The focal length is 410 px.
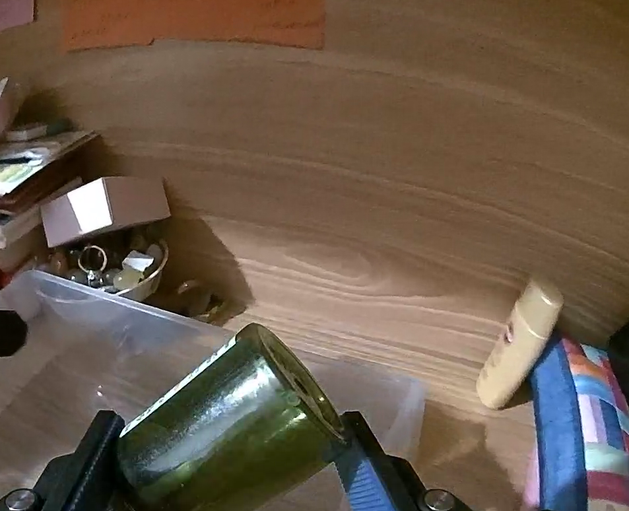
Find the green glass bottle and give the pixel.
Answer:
(233,443)

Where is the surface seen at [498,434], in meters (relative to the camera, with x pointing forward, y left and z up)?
(0.256, -0.140, -0.120)

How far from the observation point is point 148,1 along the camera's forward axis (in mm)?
231

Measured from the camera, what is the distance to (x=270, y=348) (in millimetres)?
96

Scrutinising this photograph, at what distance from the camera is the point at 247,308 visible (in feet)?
1.088

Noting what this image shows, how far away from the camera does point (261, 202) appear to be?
11.52 inches

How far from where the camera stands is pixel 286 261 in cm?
31.1

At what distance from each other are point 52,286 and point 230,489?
0.207 m

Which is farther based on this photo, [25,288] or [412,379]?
[25,288]

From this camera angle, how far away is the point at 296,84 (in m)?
0.248

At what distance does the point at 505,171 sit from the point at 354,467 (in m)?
0.219

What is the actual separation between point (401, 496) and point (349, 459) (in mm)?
22

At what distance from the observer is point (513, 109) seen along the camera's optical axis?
0.223 m

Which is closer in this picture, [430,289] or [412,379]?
[412,379]

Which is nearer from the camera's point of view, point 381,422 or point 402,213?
point 381,422

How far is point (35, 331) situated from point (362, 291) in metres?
0.244

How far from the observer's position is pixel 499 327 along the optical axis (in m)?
0.292

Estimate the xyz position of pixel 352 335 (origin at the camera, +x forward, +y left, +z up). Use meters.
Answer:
(0.323, -0.031, -0.062)
